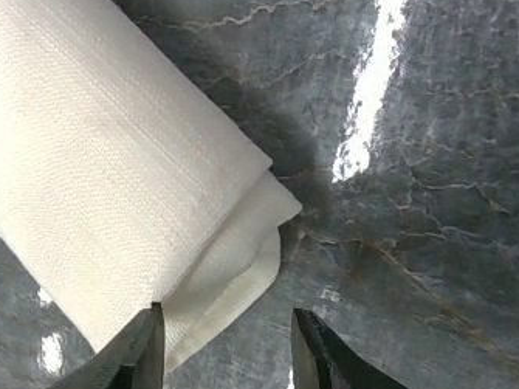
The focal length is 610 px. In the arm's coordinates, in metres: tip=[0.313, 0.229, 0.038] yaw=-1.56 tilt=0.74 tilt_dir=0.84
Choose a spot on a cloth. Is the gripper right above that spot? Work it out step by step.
Cloth: pixel (134, 199)
Spot straight below the gripper: (268, 293)
Error right in the picture ≈ -0.025 m
Error up in the picture ≈ 0.029 m
Picture right, in the arm's axes = (cos(yaw), sin(yaw)) = (cos(-1.56), sin(-1.56)) = (0.011, -1.000)
Picture up, in the arm's axes = (-sin(yaw), cos(yaw)) = (1.000, 0.011)
Move = error right × picture right + error up × picture up = -0.025 × (0.011, -1.000) + 0.029 × (1.000, 0.011) = (0.029, 0.025) m
New position = tip + move = (0.313, 0.229) + (0.029, 0.025) = (0.342, 0.254) m
Length of the move = √(0.029² + 0.025²) = 0.038 m
Lined up (within 0.02 m)? 0.038 ≥ 0.02, so no
